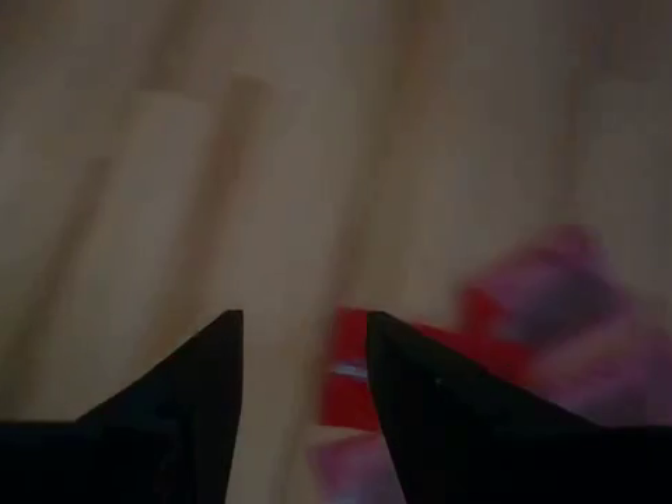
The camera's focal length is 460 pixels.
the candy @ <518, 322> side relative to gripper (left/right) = right
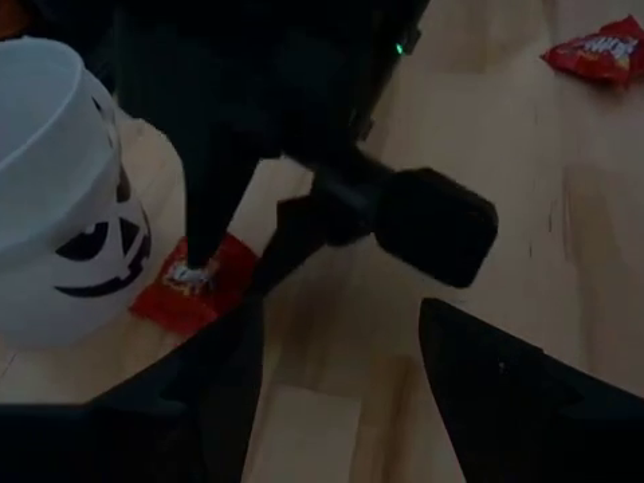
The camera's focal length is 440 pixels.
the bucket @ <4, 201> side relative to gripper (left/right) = left
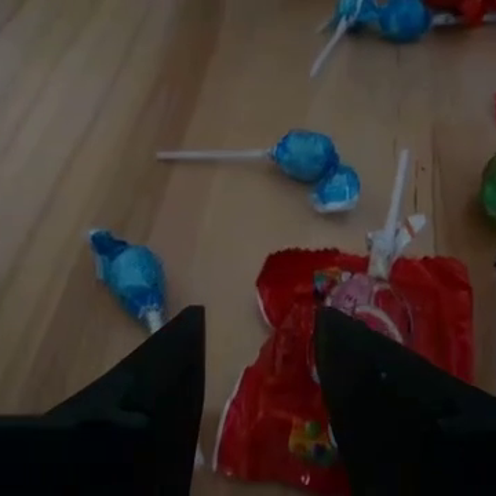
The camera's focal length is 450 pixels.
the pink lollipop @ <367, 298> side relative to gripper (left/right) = right
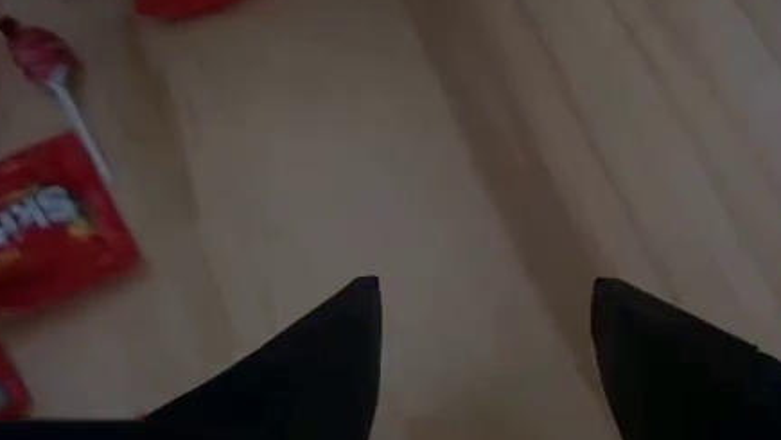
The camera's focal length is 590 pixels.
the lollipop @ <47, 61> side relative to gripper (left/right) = left
